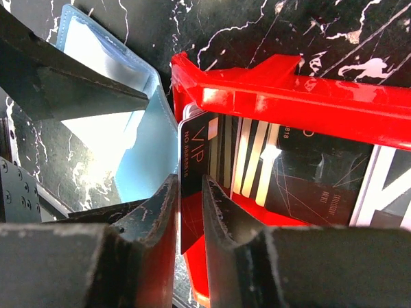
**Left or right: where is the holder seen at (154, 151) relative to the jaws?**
left

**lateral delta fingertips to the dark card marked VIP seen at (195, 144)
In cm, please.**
right: 0.2 centimeters

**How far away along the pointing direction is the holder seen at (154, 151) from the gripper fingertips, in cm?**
3.7 centimeters

